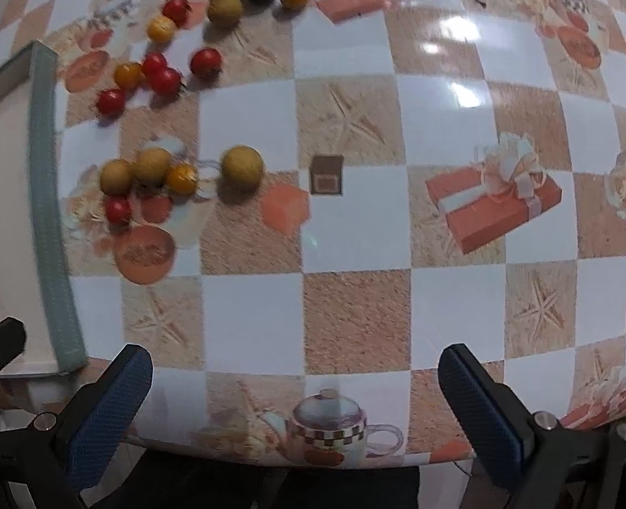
point (448, 479) vs point (417, 332) nearer: point (417, 332)
point (450, 428) depth estimate: 19.4 centimetres
3D dist point (136, 299) to point (417, 332): 18.9 centimetres
